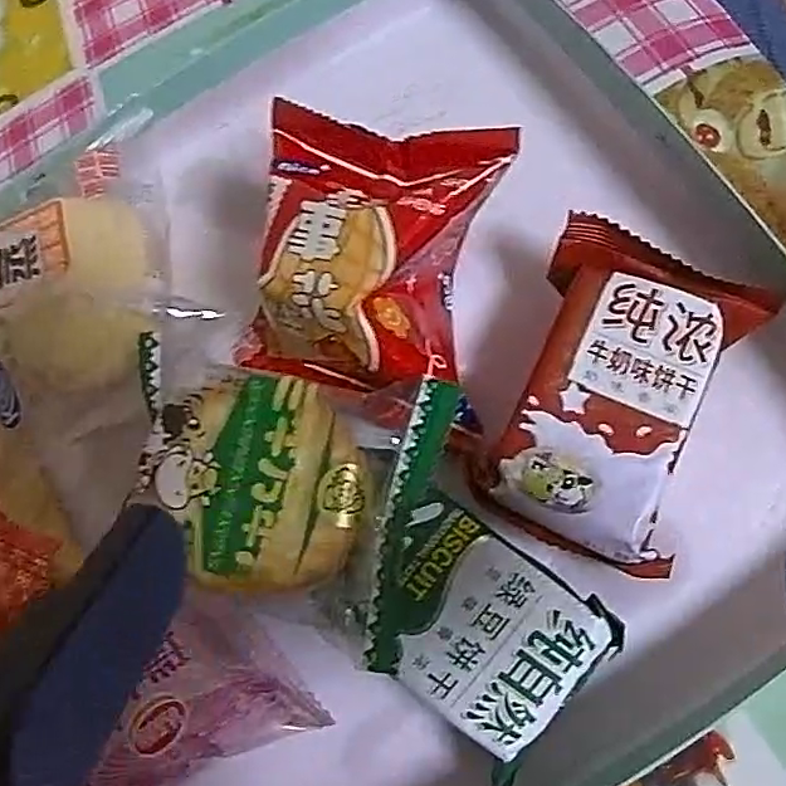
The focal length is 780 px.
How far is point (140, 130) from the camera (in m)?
0.232
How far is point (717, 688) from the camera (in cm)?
16.5
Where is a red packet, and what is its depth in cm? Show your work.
Position in the image: (587, 450)
Edge pixels: (559, 542), (675, 260)
Span in the image = sqrt((675 - 559)^2 + (542 - 260)^2) = 305 px
Physical span: about 7.4 cm
Distance = focal length * physical span / span in the image = 780 * 7.4 / 305 = 18.9 cm
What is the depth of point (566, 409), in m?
0.177
